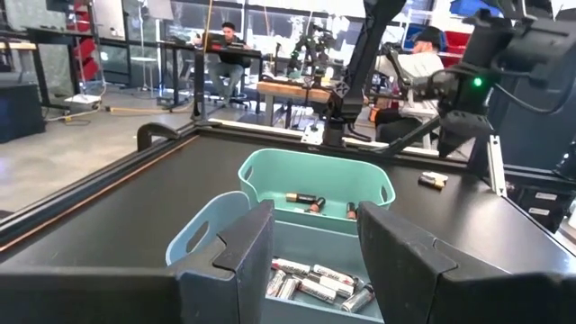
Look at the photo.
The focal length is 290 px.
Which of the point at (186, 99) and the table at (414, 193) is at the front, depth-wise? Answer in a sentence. The table at (414, 193) is closer to the camera.
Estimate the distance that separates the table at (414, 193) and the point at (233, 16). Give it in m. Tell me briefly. Approximately 3.60m.
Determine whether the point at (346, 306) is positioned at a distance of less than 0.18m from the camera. no
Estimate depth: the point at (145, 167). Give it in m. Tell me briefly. About 0.60m.
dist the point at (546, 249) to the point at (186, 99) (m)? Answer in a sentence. It comes to 4.11m.
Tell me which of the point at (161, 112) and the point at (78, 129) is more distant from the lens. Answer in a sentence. The point at (161, 112) is further.
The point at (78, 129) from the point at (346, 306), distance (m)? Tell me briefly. Just about 3.60m.
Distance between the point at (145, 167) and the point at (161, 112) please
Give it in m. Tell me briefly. 3.51m
